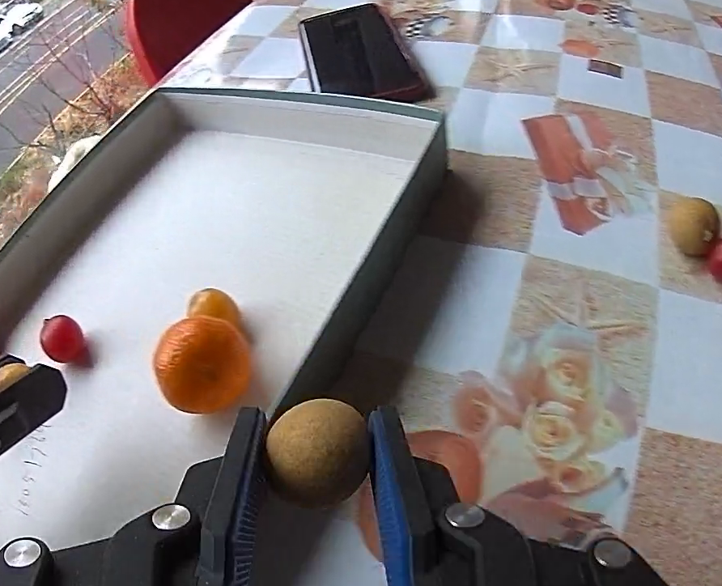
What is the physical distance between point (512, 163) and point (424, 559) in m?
0.223

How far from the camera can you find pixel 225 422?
0.188 metres

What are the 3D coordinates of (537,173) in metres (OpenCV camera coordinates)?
(0.093, -0.062, 0.243)

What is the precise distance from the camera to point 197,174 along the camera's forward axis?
0.287 meters

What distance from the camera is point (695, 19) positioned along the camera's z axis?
335mm

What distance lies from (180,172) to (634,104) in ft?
0.963

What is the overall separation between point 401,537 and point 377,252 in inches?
5.13

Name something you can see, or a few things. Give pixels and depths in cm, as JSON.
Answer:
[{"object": "tray", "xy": [368, 117], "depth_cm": 25.0}, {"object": "dark phone", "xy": [363, 53], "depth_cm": 33.3}, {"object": "brown rough-skinned round fruit", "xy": [315, 451], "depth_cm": 10.3}, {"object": "tan round fruit", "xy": [692, 226], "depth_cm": 18.5}]

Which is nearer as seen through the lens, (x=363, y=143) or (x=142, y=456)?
(x=142, y=456)

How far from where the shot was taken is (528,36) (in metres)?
0.332

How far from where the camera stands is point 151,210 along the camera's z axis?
0.275m

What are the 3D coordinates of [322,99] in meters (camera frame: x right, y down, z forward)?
(-0.020, -0.106, 0.258)

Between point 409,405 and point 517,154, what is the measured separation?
0.497 ft

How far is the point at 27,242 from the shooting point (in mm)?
242

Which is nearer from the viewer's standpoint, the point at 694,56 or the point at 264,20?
the point at 694,56

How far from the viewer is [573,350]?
0.184 meters

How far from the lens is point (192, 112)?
1.017 feet
